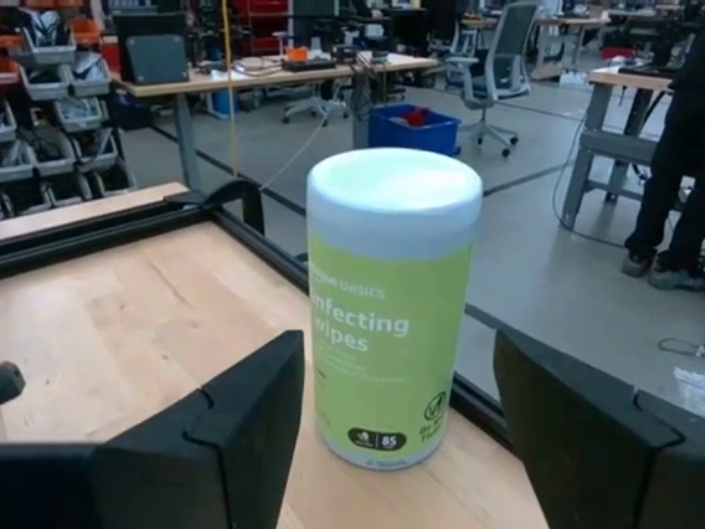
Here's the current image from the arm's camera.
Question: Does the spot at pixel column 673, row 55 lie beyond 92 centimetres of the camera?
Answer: yep

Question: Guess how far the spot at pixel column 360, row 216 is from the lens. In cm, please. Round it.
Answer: about 25 centimetres

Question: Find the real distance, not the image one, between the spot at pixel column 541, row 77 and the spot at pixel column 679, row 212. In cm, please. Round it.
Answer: about 438 centimetres

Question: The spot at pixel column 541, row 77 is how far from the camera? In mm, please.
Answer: about 5865 millimetres

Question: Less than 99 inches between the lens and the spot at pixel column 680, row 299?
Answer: yep

